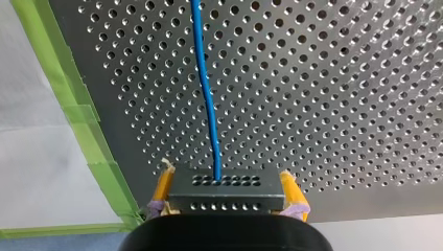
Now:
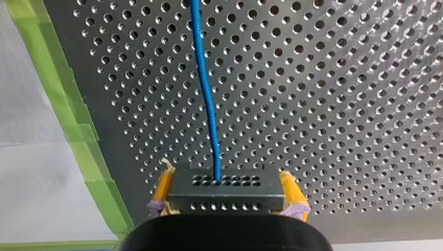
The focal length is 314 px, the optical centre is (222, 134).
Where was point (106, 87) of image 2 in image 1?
[104, 65]
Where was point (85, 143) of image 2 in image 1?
[86, 125]
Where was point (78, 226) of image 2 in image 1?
[83, 209]
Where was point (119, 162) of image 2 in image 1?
[121, 143]
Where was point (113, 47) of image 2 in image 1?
[110, 23]
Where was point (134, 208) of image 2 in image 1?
[137, 190]
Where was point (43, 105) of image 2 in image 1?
[42, 86]
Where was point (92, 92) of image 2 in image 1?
[91, 71]
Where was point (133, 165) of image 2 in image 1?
[135, 146]
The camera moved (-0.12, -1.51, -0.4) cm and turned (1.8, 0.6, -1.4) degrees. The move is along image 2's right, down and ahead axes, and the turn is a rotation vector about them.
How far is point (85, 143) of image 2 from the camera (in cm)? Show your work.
Same point in image 1: (86, 125)
Lens distortion: small
Corrected for the turn = (86, 125) rotated by (-1.8, -0.6, 1.4) degrees = (82, 131)
Shift in y = 131 − 143 = -12 px
Pixels from centre = 131 − 134 = -3 px
Depth = (focal length × move down − pixels from centre × move ahead) / shift = (314 × (-1.51) − (-3) × (-0.4)) / (-12) = (-474.14 − 1.2) / (-12) = -475.34 / (-12) = 39.6 cm
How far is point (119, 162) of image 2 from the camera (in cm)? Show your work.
Same point in image 1: (121, 143)
Lens distortion: small
Corrected for the turn = (121, 143) rotated by (-1.8, -0.6, 1.4) degrees = (117, 150)
Shift in y = 150 − 162 = -12 px
Pixels from centre = 150 − 134 = 16 px
Depth = (focal length × move down − pixels from centre × move ahead) / shift = (314 × (-1.51) − 16 × (-0.4)) / (-12) = (-474.14 − (-6.4)) / (-12) = -467.74 / (-12) = 39.0 cm
